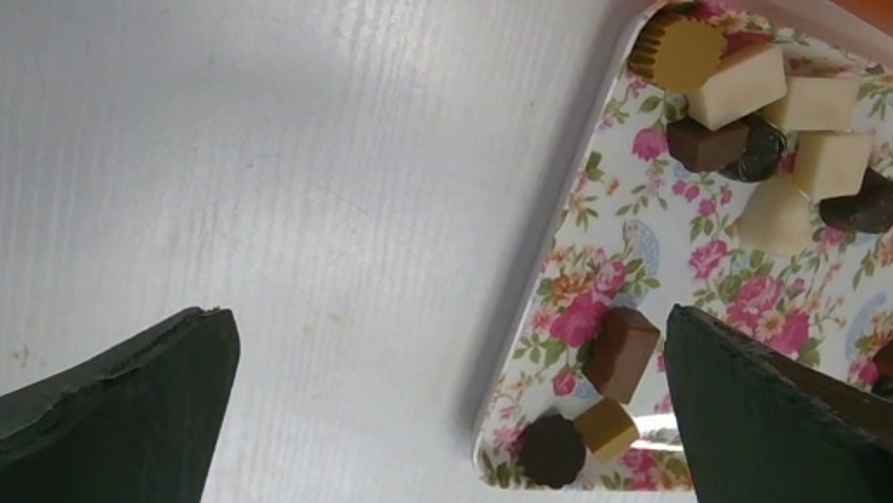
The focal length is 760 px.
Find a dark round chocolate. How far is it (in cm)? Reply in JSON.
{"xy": [552, 450], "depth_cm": 32.1}
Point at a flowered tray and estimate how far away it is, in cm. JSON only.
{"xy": [644, 252], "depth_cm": 31.4}
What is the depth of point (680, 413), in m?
0.14
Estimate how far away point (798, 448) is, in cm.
9.0
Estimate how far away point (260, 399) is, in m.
0.28
